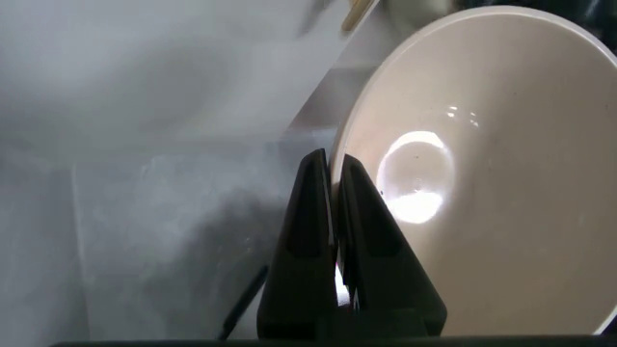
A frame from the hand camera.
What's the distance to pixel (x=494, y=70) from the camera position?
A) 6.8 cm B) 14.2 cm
B
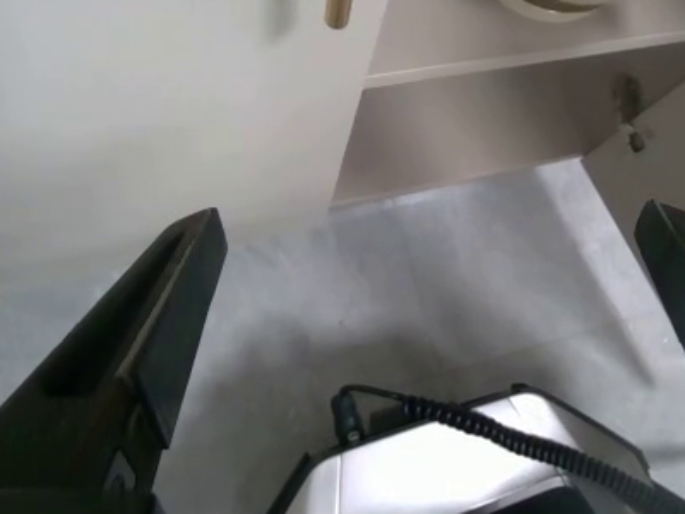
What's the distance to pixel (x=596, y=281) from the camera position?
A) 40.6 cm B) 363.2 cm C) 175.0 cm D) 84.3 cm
D
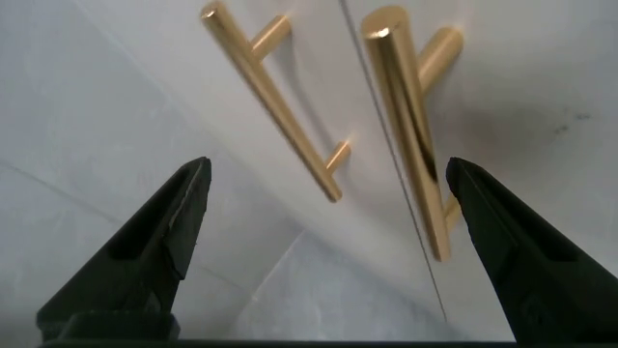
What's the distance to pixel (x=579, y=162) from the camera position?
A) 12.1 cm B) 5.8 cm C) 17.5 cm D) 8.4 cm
A
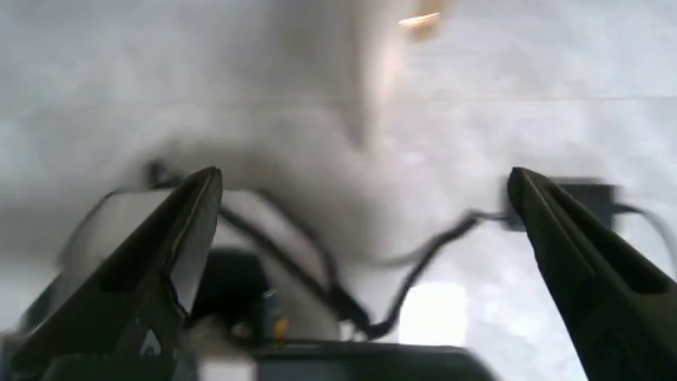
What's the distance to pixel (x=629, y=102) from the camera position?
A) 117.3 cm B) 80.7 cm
B
